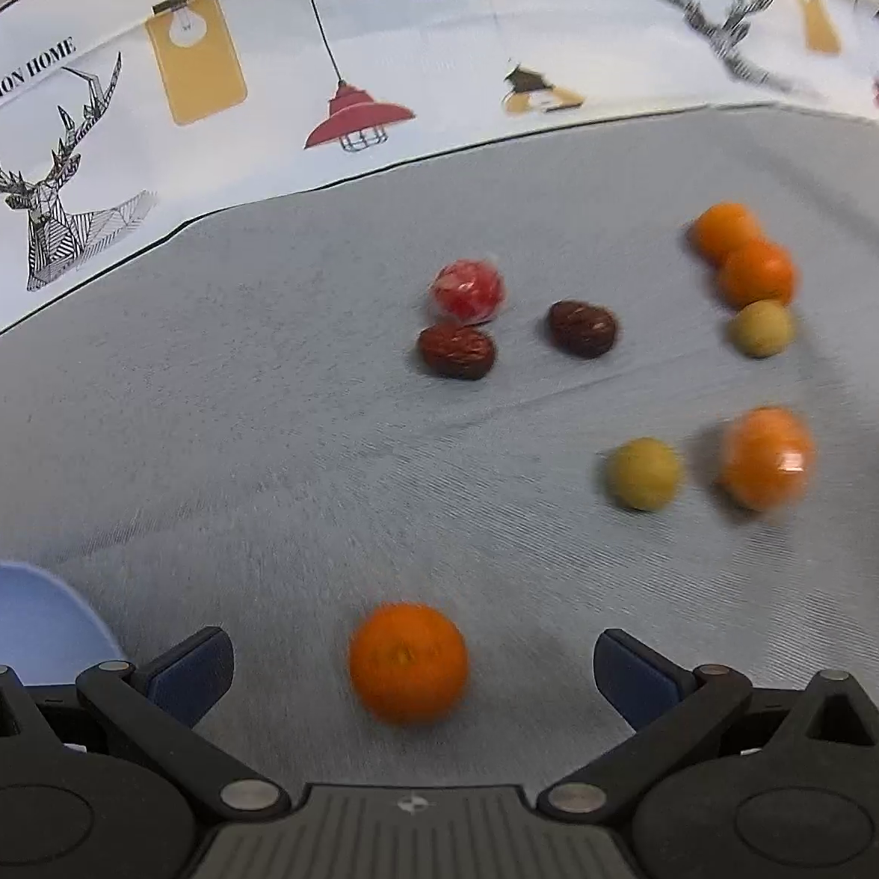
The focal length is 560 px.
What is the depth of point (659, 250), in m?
0.25
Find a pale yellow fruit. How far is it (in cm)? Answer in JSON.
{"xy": [761, 329], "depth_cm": 20.5}
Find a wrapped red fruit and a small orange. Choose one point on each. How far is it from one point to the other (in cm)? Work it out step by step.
Wrapped red fruit: pixel (468, 292), depth ≈ 22.3 cm
Small orange: pixel (409, 662), depth ≈ 15.6 cm
Gap across the image ≈ 13.7 cm
Depth gap = 22.3 - 15.6 = 6.7 cm
Distance = √(gap across the image² + depth gap²) = √(13.7² + 6.7²) = 15.3 cm
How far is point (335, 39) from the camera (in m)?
0.32
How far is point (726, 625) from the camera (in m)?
0.16
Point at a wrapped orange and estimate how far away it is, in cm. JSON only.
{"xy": [767, 458], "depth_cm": 16.5}
